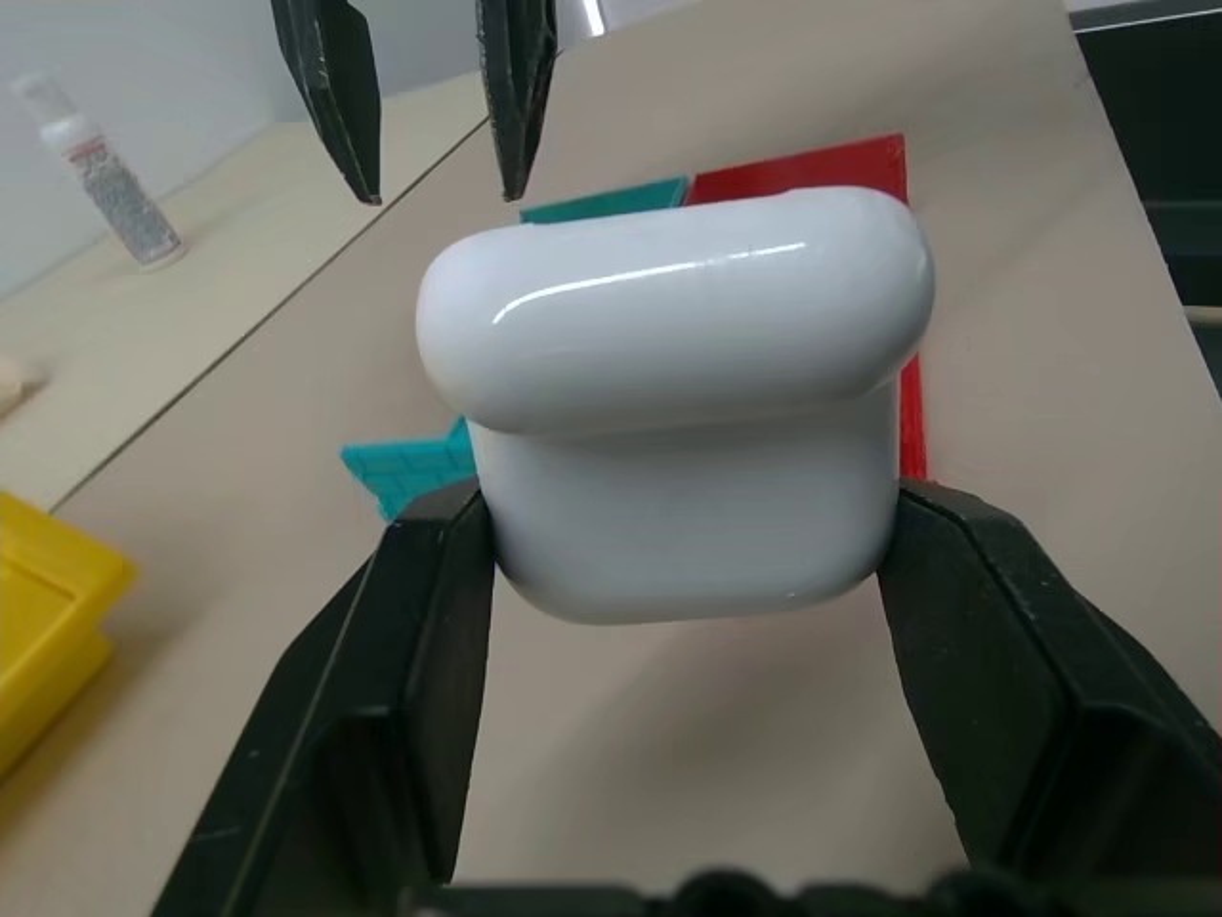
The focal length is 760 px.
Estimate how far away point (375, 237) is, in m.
0.426
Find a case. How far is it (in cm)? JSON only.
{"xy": [680, 390], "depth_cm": 7.2}
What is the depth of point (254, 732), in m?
0.061
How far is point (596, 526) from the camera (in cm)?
8.6
